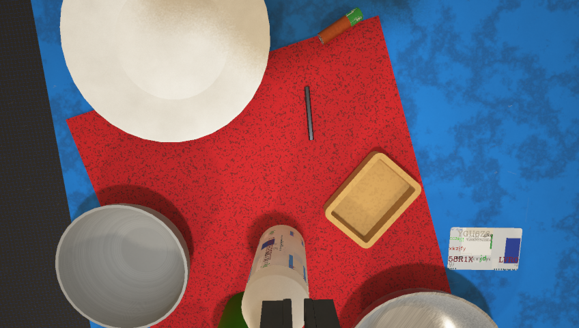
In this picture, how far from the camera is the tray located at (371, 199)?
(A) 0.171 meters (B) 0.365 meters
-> B
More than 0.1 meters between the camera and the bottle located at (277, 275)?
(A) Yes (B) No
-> A
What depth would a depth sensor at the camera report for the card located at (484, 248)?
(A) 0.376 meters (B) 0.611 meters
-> A
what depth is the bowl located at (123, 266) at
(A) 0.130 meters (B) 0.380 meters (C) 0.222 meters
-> B
